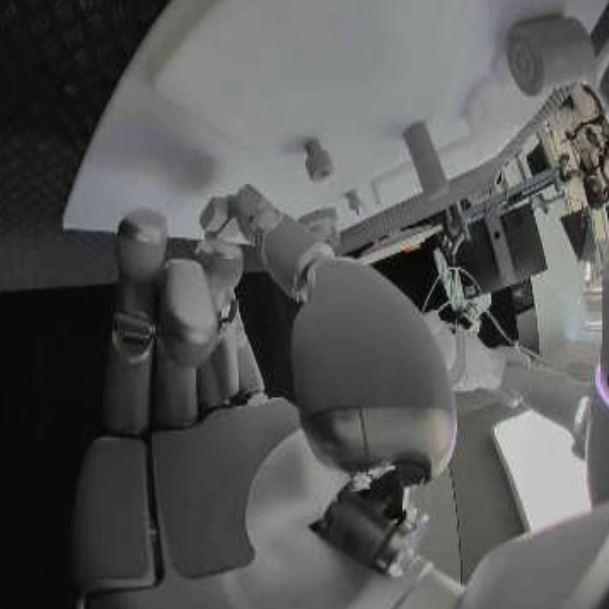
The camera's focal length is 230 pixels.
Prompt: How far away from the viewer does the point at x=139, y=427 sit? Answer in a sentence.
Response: The point at x=139, y=427 sits about 6.9 cm away.

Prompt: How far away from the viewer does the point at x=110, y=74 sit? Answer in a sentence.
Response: The point at x=110, y=74 sits about 4.2 cm away.

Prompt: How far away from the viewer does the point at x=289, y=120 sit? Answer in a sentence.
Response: The point at x=289, y=120 sits about 8.1 cm away.

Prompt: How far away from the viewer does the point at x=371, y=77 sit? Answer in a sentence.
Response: The point at x=371, y=77 sits about 7.1 cm away.

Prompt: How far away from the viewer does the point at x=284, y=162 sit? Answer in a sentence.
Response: The point at x=284, y=162 sits about 11.1 cm away.

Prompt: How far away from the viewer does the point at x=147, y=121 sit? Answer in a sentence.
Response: The point at x=147, y=121 sits about 6.4 cm away.

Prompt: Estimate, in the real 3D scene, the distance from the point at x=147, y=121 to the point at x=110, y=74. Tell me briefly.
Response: Roughly 2.3 cm in a straight line.

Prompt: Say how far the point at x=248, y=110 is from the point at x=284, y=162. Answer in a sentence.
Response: They're about 4.4 cm apart.

